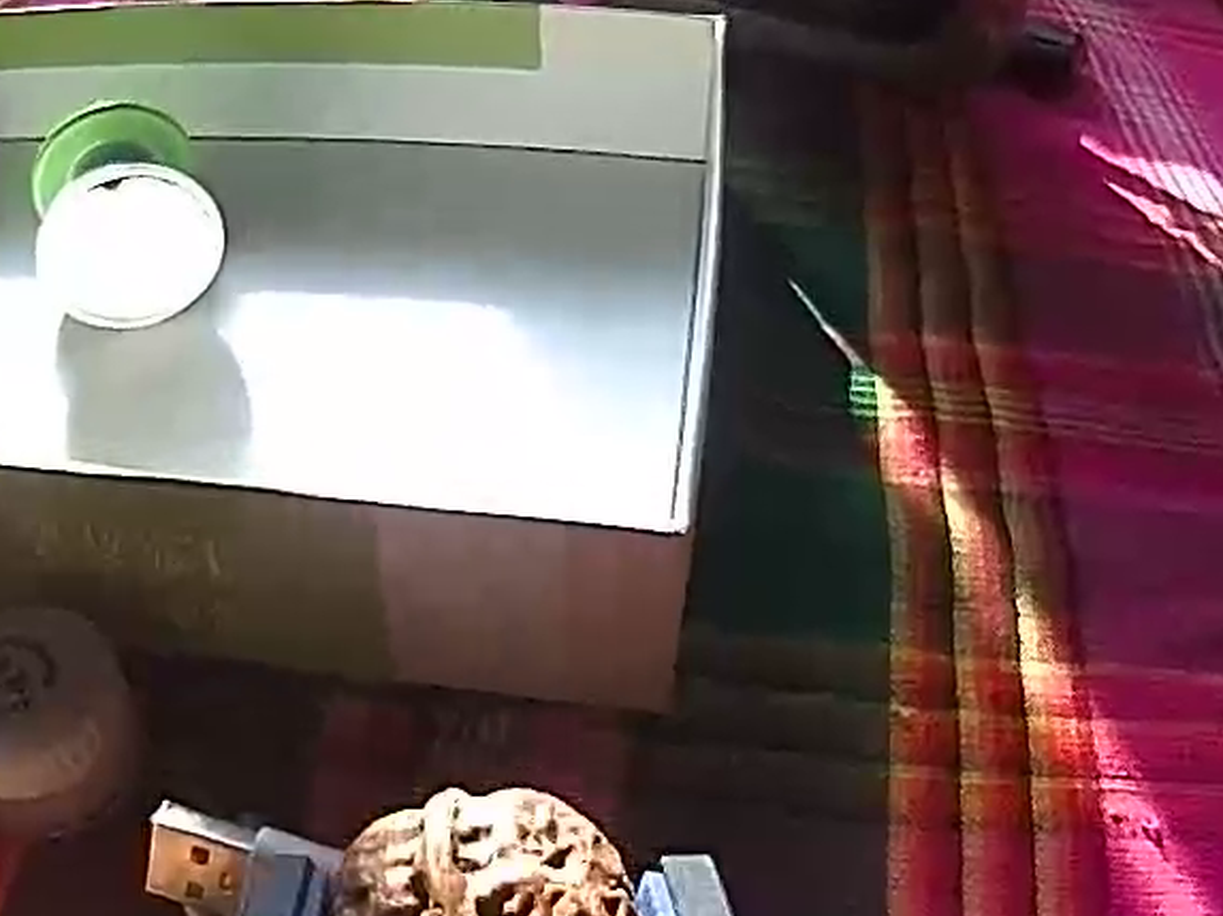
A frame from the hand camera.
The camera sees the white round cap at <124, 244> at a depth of 8.9in.
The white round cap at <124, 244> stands 1.3in high.
